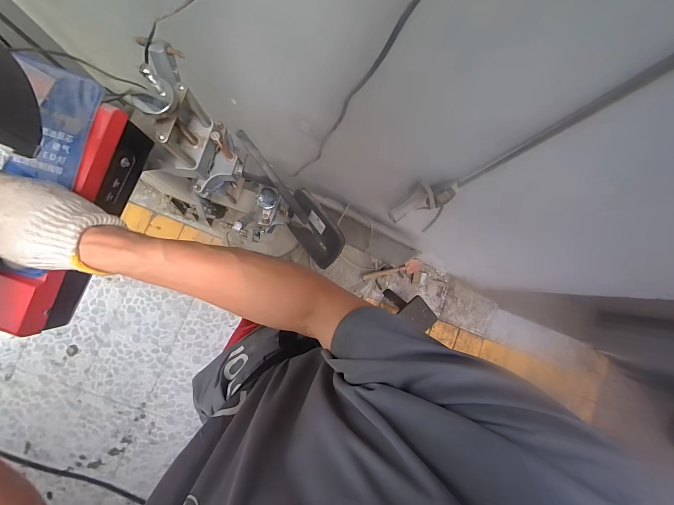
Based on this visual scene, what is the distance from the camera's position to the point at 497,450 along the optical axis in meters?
0.190

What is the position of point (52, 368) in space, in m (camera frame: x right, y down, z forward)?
(-1.312, 0.537, 1.346)

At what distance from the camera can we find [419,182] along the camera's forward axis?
2.678 ft

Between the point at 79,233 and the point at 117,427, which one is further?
the point at 117,427

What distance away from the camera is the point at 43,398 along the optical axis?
132.1 centimetres

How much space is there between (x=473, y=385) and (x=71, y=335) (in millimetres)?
1798

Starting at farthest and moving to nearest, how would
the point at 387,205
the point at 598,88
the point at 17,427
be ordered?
the point at 17,427 > the point at 387,205 > the point at 598,88

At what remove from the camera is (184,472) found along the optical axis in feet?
1.035

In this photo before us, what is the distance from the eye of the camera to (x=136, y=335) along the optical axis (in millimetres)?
1408

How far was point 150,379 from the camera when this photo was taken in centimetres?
139.7

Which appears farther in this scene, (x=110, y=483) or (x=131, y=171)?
(x=110, y=483)

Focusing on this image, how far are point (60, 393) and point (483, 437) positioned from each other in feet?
6.097

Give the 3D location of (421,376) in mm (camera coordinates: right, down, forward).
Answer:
(72, 105, 246)

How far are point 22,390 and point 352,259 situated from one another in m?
1.654

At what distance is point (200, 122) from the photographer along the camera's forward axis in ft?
1.889

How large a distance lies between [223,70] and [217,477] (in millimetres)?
841

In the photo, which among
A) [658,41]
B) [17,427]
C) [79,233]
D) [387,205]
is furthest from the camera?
[17,427]

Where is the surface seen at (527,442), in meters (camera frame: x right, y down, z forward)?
(0.123, 0.122, 0.187)

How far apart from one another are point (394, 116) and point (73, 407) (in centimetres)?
183.7

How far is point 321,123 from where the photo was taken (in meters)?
0.799

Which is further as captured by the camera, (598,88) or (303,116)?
(303,116)

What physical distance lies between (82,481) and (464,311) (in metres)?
2.027

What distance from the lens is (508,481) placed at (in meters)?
0.182
